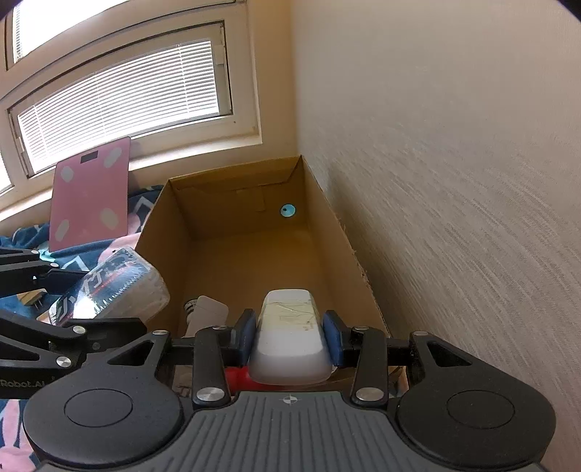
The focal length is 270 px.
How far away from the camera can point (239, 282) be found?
15.27 inches

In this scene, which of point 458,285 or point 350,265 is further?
point 350,265

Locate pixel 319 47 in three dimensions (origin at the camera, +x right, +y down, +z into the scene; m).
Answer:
(0.043, -0.299, 0.314)

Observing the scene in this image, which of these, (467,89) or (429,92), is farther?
(429,92)

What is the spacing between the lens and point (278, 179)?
1.334 ft

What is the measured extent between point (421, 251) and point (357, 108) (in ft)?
0.558

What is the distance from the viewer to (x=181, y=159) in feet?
1.844

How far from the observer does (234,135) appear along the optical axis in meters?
0.634

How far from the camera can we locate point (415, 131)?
0.180 meters

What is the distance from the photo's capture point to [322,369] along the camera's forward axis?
0.328 feet

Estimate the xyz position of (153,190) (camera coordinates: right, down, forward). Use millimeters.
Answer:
(-314, -141, 564)

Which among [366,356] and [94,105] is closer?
[366,356]

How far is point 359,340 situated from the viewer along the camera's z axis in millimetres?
95

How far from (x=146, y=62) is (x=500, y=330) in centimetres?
78.5

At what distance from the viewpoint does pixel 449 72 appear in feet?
0.400

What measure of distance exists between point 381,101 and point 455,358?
0.228 metres

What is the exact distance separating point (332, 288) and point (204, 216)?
23.7 centimetres
